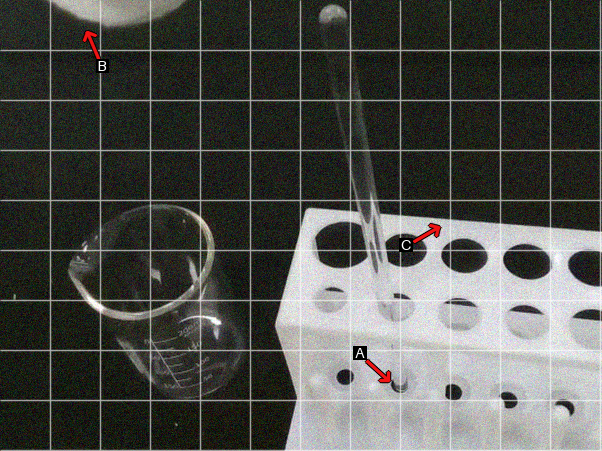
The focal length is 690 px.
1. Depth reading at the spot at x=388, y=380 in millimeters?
379 mm
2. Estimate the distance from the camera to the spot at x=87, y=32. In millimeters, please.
627 mm
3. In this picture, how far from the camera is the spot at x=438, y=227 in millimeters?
335 mm
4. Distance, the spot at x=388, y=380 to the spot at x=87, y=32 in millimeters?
433 mm
